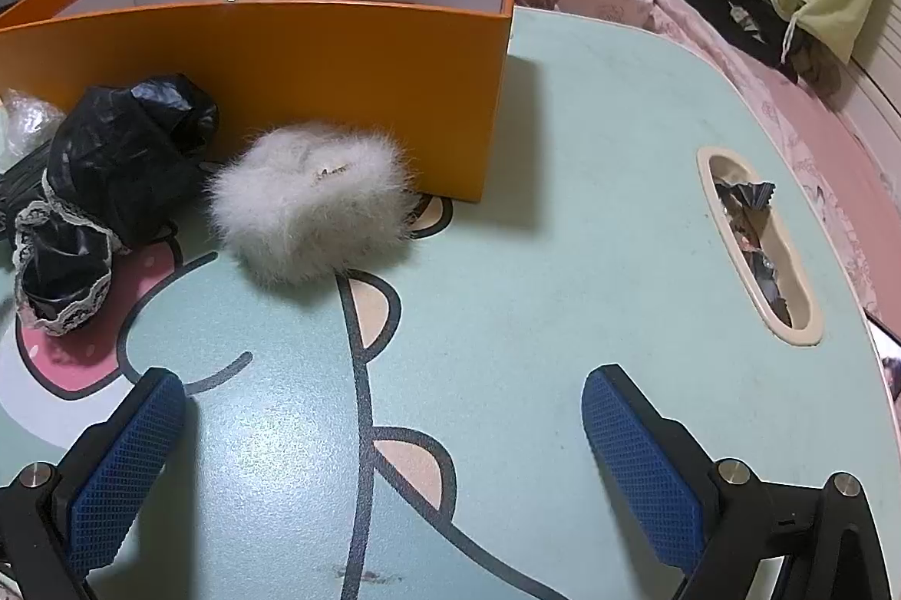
What's the range from the camera to the orange box at x=262, y=76, in millimeters?
Answer: around 132 mm
Could you tell me whether the white fluffy pouch at x=311, y=202 would fit into a gap 30 mm wide? Return a boolean.
Answer: false
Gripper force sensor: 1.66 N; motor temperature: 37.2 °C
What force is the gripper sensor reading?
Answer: The gripper force sensor reads 1.66 N.
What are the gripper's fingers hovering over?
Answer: A pale green table with a cartoon print
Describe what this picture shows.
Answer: A gripper with blue pads reaches over a pale green table with a cartoon design, where a fluffy white object and a shiny black item with lace trim sit in front of an orange box.
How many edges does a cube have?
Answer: Twelve edges
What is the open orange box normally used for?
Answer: Holding or storing things
